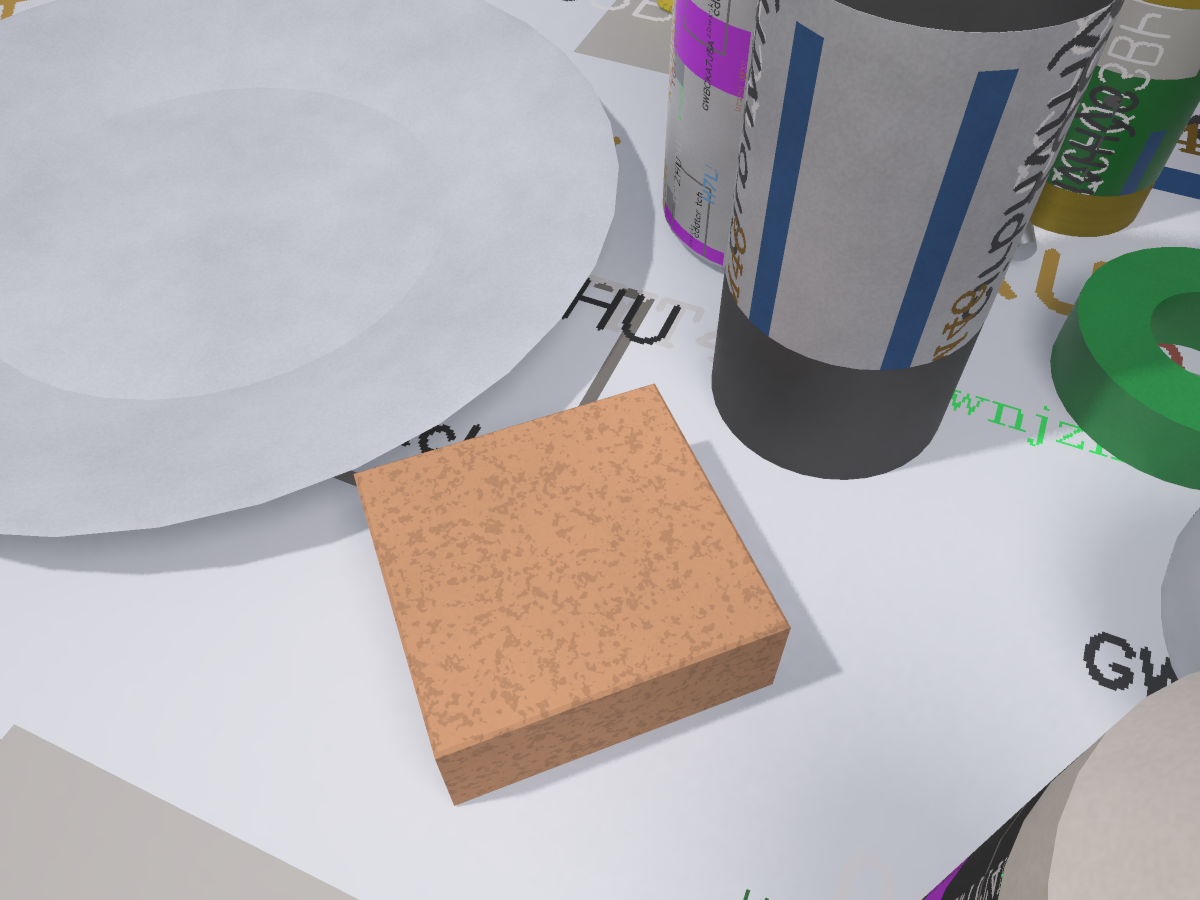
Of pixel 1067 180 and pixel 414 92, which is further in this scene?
pixel 414 92

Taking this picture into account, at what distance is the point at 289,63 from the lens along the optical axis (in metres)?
0.336

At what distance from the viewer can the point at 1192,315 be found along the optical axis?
253 mm

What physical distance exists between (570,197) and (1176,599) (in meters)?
0.180

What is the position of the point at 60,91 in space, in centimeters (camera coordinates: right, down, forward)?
(-18.0, -12.0, 32.3)

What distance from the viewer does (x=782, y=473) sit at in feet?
0.778

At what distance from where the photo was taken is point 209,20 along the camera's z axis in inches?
13.44

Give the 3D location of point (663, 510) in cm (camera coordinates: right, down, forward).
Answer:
(1.3, 1.2, 19.8)

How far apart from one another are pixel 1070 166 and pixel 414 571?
21.5 cm

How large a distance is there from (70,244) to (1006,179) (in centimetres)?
25.5

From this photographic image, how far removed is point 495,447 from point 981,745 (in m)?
0.117

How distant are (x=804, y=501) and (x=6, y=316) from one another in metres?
0.221

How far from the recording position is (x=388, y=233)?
28.6 centimetres

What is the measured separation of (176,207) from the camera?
0.966 ft

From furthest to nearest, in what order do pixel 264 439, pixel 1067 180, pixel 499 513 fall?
1. pixel 1067 180
2. pixel 264 439
3. pixel 499 513

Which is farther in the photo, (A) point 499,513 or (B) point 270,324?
(B) point 270,324

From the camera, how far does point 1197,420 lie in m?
0.222

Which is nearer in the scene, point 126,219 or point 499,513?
point 499,513

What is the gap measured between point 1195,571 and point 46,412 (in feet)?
0.842

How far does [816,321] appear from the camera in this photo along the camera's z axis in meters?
0.198

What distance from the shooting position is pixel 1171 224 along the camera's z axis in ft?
0.957

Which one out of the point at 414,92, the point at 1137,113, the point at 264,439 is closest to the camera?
the point at 264,439

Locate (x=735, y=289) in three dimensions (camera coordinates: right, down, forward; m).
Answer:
(0.030, -0.036, 0.215)
